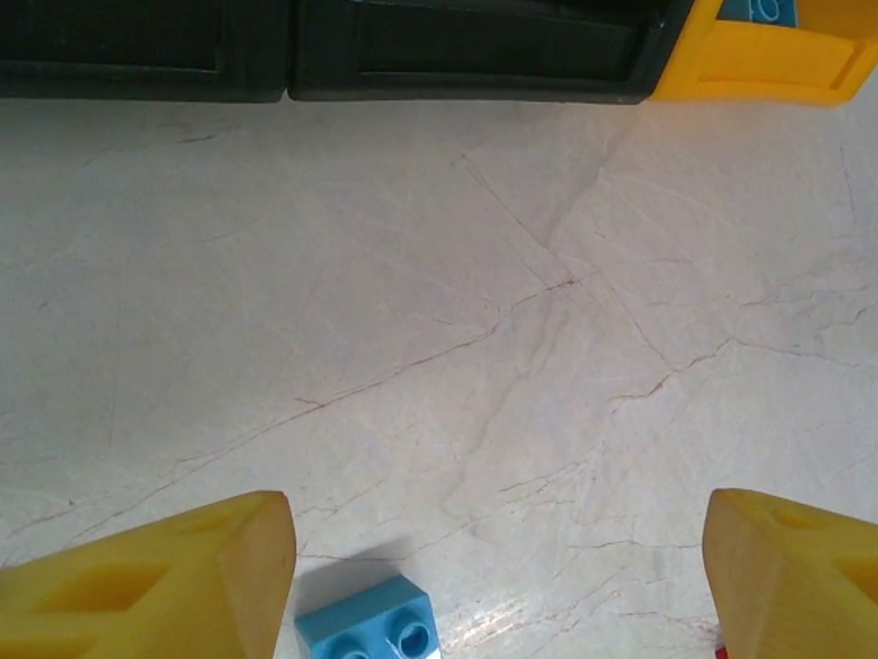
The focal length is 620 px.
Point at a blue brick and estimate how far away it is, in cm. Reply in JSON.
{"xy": [369, 629], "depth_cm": 15.2}
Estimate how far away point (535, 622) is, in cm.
19.5
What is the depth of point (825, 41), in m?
0.238
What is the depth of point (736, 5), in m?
0.253
